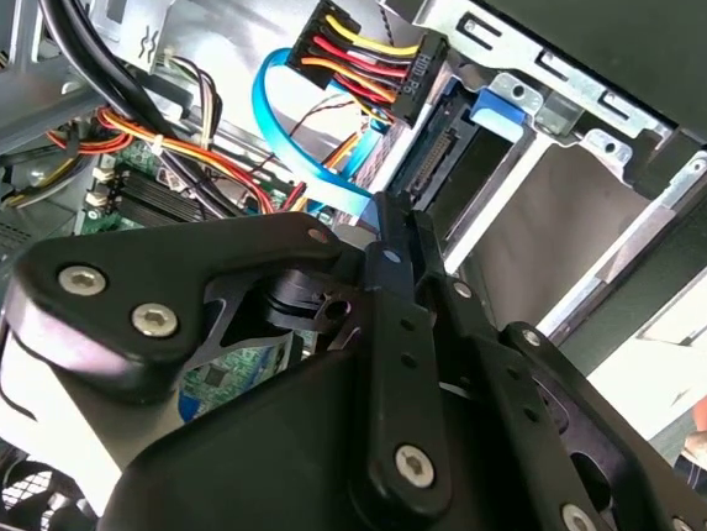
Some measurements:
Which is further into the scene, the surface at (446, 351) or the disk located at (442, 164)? disk located at (442, 164)
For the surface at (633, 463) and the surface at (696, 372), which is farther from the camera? surface at (696, 372)
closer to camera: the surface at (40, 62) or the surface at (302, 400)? surface at (302, 400)
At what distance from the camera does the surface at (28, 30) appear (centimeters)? 19.6
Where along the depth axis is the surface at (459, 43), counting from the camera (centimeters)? 13.1
